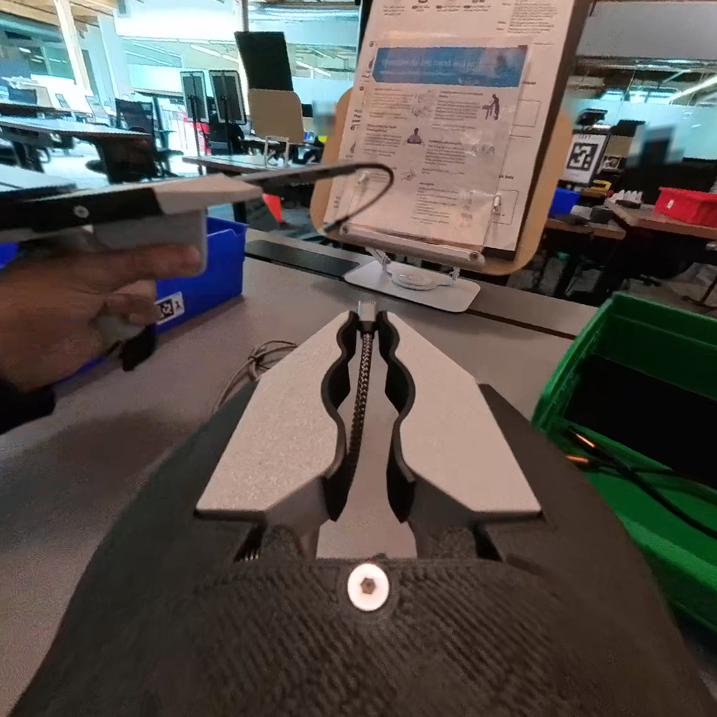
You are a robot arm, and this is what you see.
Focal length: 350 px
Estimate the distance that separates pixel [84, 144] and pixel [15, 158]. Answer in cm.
113.0 cm.

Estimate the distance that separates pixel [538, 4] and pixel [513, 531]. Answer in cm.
68.2 cm.

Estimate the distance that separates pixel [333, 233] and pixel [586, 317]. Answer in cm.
44.8 cm.

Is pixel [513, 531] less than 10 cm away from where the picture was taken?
Yes.

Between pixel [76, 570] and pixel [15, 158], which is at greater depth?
Pixel [15, 158].

